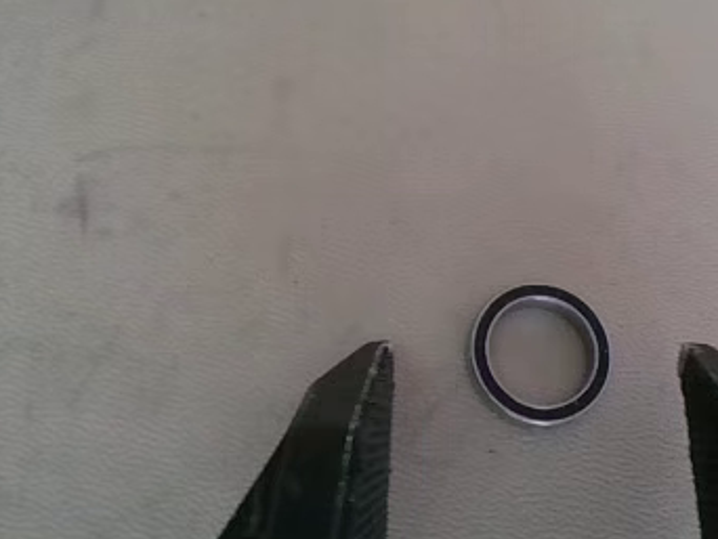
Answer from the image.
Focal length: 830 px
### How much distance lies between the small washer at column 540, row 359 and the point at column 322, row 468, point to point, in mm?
43 mm

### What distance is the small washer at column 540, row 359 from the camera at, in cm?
10.9 cm

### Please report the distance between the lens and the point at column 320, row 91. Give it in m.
0.128 m

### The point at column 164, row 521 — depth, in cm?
10.5 cm

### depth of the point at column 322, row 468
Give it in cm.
7.7 cm

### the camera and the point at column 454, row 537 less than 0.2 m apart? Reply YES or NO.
YES

